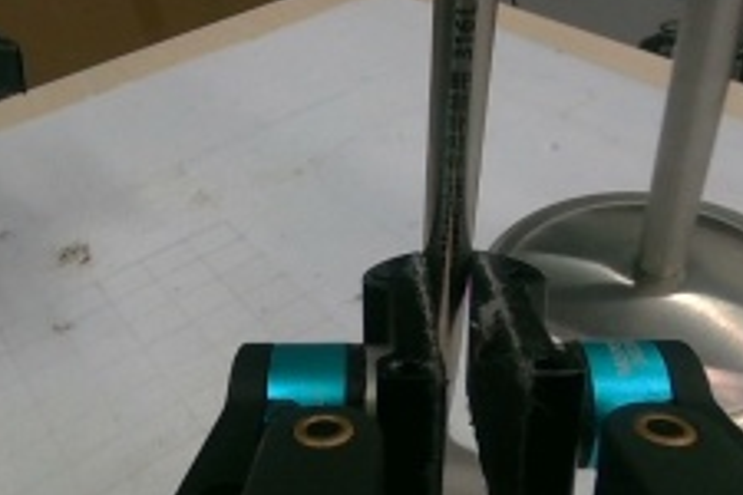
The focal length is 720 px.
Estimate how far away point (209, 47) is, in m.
0.601
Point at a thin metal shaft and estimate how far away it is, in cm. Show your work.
Pixel: (681, 153)
Edges: (672, 85), (724, 96)
Apparent size = √((724 − 672)² + (96 − 85)²) = 53 px
Physical size ≈ 1.7 cm
Depth = focal length × physical size / apparent size = 720 × 1.7 / 53 = 23.1 cm
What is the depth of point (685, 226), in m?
0.271
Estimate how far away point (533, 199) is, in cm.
36.6
